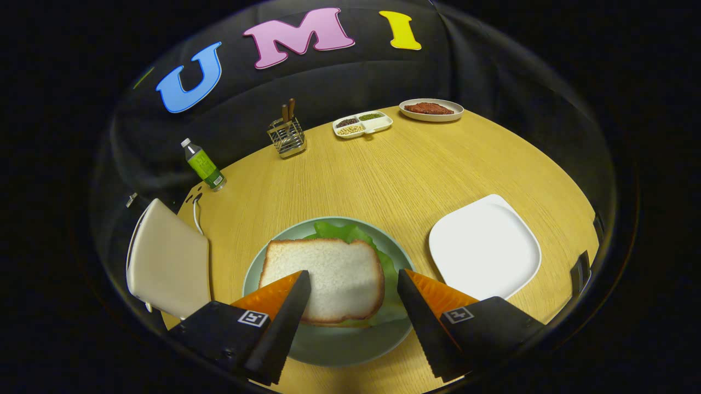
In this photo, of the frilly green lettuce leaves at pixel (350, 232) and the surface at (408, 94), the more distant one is the surface at (408, 94).
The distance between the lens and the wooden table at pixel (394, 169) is 31.0 cm.
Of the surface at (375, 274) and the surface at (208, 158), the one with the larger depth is the surface at (208, 158).
